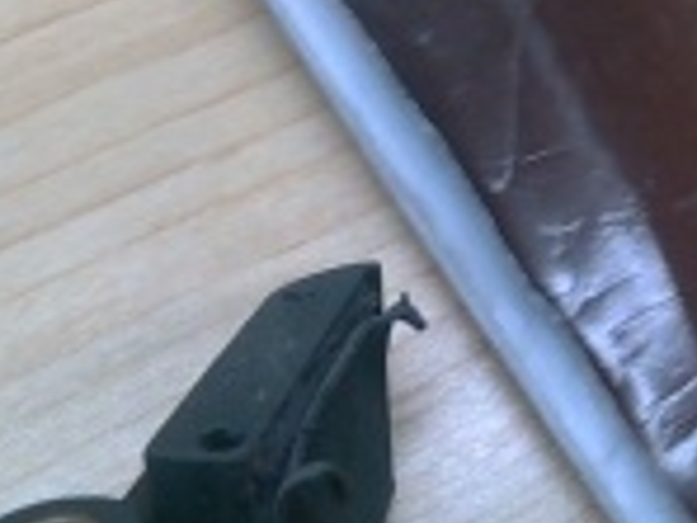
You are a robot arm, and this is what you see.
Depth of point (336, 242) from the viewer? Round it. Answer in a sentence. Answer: In camera coordinates, point (336, 242) has a depth of 12 centimeters.
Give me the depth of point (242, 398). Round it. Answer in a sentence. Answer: In this image, the depth of point (242, 398) is roughly 7 centimeters.
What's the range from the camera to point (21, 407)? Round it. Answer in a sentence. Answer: From the viewpoint of this photo, point (21, 407) is 12 centimeters away.
